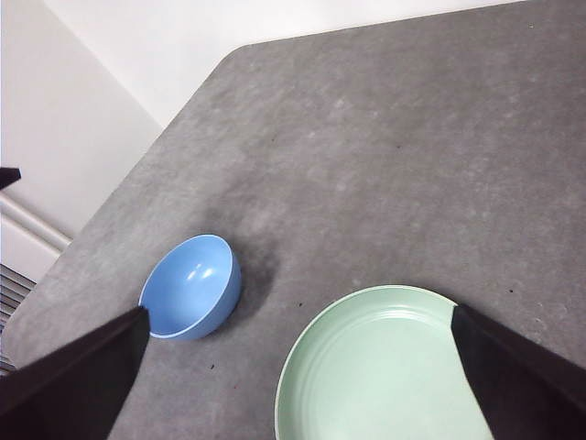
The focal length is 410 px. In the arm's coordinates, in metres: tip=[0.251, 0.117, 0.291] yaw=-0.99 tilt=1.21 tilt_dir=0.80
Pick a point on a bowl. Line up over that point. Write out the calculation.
Bowl: pixel (190, 287)
Where the gripper would land: below the picture
Offset right in the picture ≈ -0.289 m
Offset up in the picture ≈ 0.251 m
Picture right, in the arm's axes = (cos(yaw), sin(yaw)) = (cos(-0.99), sin(-0.99)) = (0.549, -0.836)
Picture up, in the arm's axes = (-sin(yaw), cos(yaw)) = (0.836, 0.549)
Move = offset right × picture right + offset up × picture up = -0.289 × (0.549, -0.836) + 0.251 × (0.836, 0.549) = (0.051, 0.379) m
New position = tip + move = (0.251, 0.117) + (0.051, 0.379) = (0.302, 0.496) m
Distance to move = √(0.051² + 0.379²) = 0.382 m
Already lined up (within 0.02 m)? 0.382 ≥ 0.02, so no
